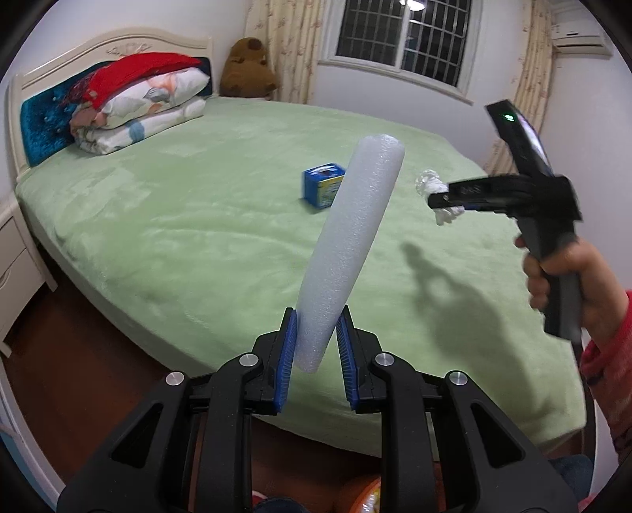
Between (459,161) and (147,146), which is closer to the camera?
(147,146)

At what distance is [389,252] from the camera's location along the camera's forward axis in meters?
0.331

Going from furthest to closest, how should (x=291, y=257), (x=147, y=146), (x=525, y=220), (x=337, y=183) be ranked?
(x=147, y=146)
(x=337, y=183)
(x=291, y=257)
(x=525, y=220)

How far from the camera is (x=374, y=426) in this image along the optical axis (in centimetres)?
20.9

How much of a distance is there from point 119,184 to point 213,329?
47.6 cm

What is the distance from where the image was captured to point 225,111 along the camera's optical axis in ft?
3.872

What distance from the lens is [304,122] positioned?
978mm

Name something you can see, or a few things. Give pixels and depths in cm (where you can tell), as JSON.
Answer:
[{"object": "brown plush toy", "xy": [247, 69], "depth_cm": 166.2}, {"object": "white foam tube", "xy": [347, 244], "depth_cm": 9.2}, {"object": "tissue", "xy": [429, 182], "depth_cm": 27.6}, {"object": "red blanket", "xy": [142, 69]}, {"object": "box", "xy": [322, 190], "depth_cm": 38.1}]

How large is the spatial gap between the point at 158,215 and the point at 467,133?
8.073 feet

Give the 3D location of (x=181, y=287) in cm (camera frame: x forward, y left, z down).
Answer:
(24.7, 15.7, 3.4)

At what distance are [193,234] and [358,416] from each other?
1.000 feet

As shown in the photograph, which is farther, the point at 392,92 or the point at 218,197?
the point at 392,92

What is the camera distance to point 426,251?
345 millimetres

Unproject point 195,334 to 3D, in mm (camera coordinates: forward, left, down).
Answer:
(230, 133, 83)

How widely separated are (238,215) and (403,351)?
0.964 feet

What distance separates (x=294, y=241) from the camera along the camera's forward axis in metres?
0.322

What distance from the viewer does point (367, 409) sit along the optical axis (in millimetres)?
64

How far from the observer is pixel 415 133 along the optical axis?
1214 millimetres
